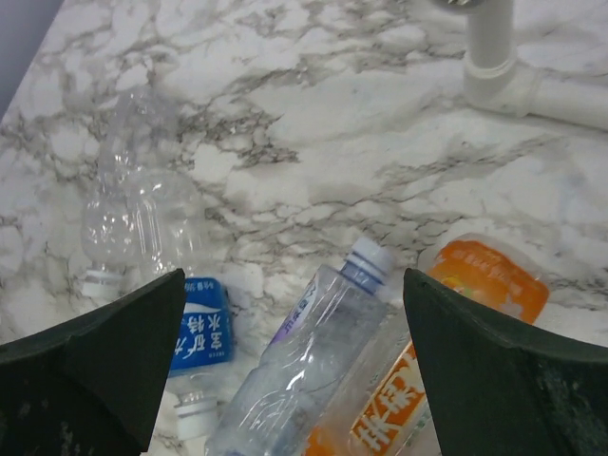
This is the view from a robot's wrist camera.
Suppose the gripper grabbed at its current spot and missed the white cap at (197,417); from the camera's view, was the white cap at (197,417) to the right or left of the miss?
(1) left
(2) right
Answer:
1
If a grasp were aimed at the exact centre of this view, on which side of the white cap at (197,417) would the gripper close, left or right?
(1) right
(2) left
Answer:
1
